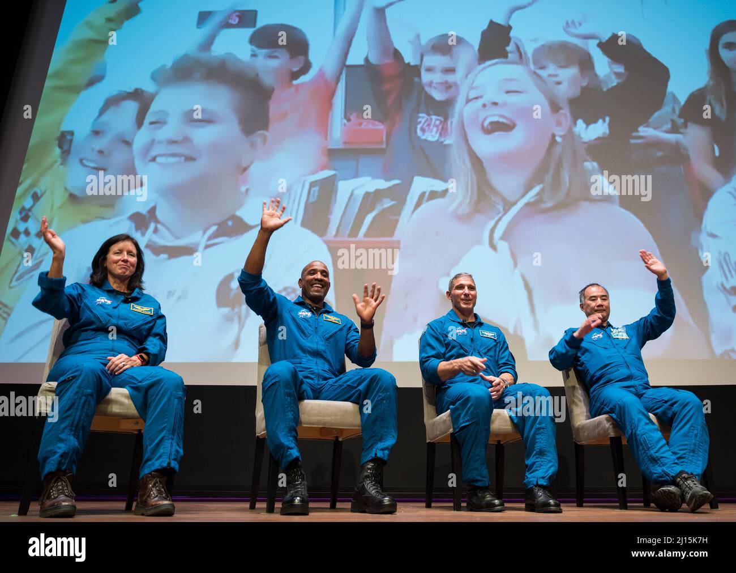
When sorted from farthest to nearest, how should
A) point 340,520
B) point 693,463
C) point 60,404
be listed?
1. point 693,463
2. point 60,404
3. point 340,520

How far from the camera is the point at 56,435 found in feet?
8.19

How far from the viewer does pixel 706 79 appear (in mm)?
4562

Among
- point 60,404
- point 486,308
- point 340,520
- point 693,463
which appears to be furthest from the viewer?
point 486,308

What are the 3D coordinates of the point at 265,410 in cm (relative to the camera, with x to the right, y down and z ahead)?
(-42, 50, 283)

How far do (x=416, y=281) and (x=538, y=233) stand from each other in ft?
2.68

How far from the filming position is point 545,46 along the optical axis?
4582 mm

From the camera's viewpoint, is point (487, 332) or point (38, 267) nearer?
point (487, 332)

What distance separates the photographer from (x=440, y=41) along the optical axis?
460 centimetres

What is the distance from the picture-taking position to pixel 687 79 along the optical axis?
4547 mm

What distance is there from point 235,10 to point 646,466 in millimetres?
3725

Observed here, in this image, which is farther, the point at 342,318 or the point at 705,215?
the point at 705,215

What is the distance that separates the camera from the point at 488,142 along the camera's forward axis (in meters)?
4.47

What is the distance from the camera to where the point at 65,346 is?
296 cm

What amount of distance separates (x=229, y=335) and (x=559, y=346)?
6.38 feet

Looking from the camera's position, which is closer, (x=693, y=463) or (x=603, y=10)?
(x=693, y=463)

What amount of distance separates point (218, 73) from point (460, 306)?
7.54 feet

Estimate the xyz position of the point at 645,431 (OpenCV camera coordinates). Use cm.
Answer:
(120, 63, 302)

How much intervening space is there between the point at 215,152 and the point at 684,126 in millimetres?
2994

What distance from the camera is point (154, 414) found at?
103 inches

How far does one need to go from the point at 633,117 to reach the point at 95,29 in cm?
358

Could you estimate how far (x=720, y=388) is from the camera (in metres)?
4.04

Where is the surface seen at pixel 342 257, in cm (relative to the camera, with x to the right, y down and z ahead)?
(-16, -18, 431)
